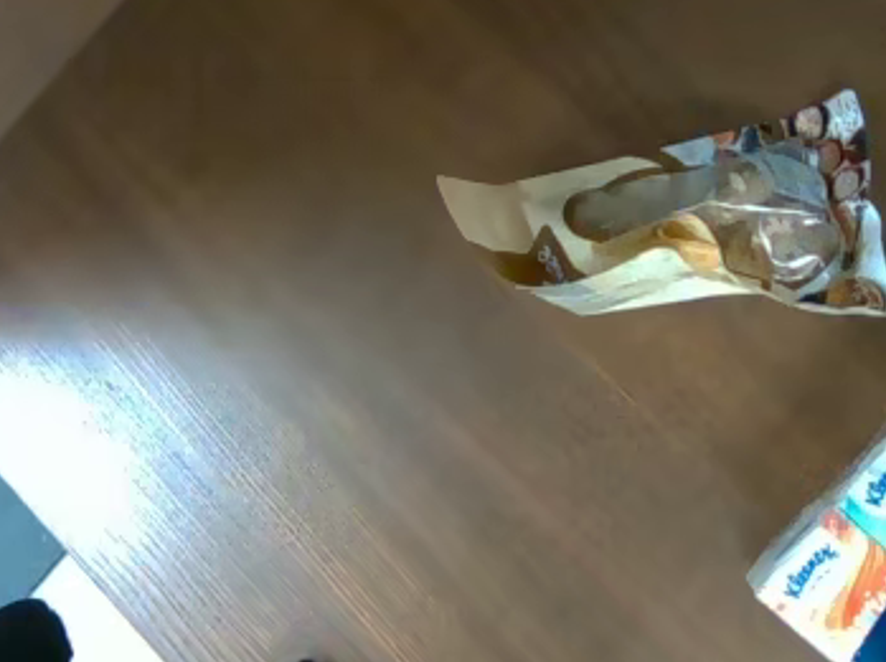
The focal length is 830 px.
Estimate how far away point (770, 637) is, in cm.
41.2
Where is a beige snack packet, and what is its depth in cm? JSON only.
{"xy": [734, 214], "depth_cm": 38.2}
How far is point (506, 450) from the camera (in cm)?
43.9
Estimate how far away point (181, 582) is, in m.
0.46
